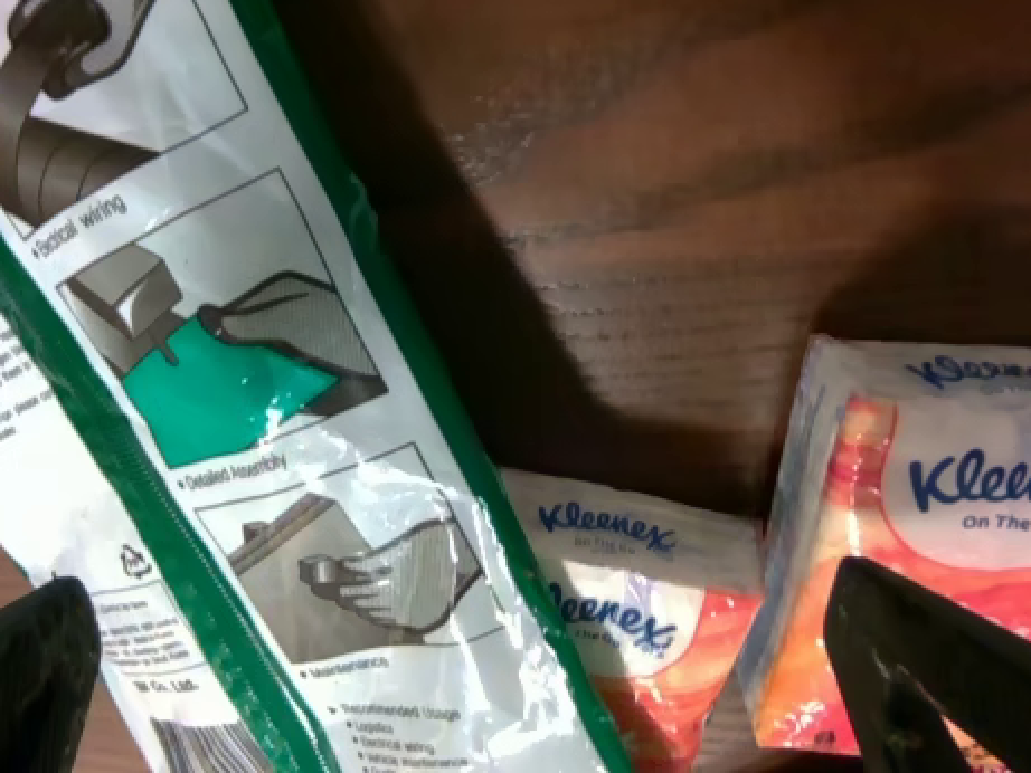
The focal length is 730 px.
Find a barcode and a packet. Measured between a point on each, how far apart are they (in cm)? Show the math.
Barcode: pixel (191, 740), depth ≈ 17.2 cm
Packet: pixel (647, 561), depth ≈ 12.8 cm
Offset in the image plane ≈ 11.1 cm
Depth offset = 17.2 - 12.8 = 4.4 cm
Total distance = √(offset in the image plane² + depth offset²) = √(11.1² + 4.4²) = 11.9 cm
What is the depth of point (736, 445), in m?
0.14
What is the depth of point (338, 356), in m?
0.12
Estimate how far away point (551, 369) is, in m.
0.14
